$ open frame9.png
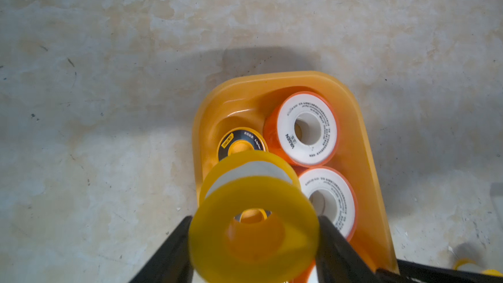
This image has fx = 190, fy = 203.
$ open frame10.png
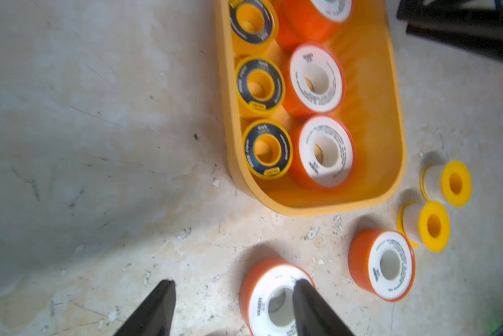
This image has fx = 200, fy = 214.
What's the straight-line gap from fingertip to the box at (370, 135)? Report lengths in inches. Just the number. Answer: 7.5
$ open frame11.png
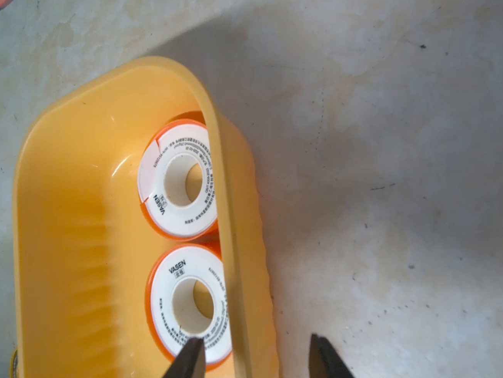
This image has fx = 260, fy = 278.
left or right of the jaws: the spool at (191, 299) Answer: left
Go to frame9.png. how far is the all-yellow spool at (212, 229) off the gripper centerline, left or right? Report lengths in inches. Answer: left by 0.7
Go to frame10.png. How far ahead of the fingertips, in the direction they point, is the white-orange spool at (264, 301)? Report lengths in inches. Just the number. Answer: 1.8
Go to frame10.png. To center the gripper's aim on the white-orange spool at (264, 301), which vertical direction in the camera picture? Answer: down
